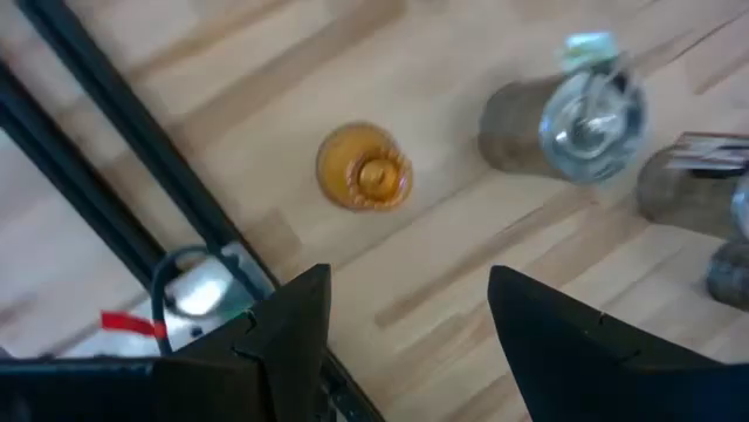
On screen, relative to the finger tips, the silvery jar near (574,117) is higher.
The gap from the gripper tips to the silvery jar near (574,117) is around 16.9 cm.
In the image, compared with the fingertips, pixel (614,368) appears lower.
